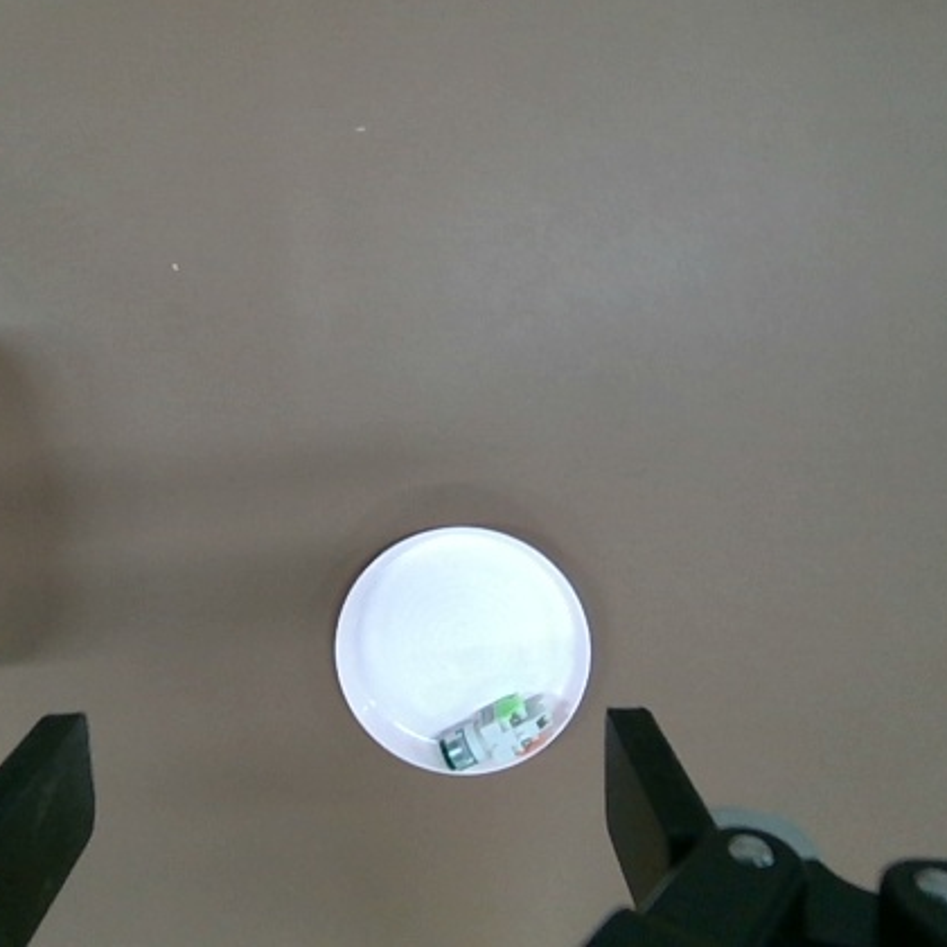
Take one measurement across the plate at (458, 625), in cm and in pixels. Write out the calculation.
True size ≈ 18.3 cm
Opposite edges: (337, 651), (589, 651)
Apparent size = 589 - 337 = 252 px
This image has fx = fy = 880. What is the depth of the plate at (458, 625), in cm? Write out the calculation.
Distance = focal length · true size / apparent size = 880 · 18.3 / 252 = 63.9 cm
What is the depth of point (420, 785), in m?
0.66
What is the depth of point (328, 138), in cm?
62.4
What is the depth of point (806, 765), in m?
0.64
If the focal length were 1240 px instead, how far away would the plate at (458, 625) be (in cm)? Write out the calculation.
Distance = focal length · true size / apparent size = 1240 · 18.3 / 252 = 90.0 cm
